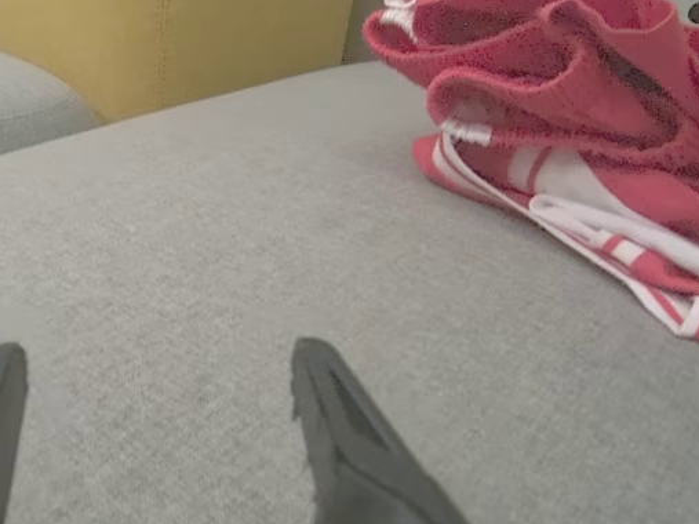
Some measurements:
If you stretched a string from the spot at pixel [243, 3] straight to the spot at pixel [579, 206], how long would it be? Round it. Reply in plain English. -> Between the spot at pixel [243, 3] and the spot at pixel [579, 206], the distance is 45 centimeters.
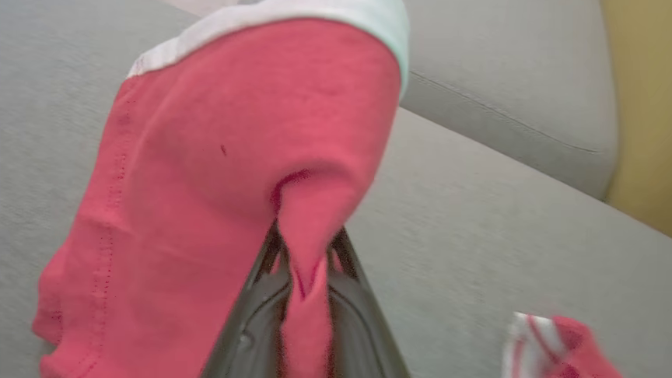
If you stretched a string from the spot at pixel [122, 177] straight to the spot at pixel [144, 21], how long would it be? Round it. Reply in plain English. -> Between the spot at pixel [122, 177] and the spot at pixel [144, 21], the distance is 31 centimeters.
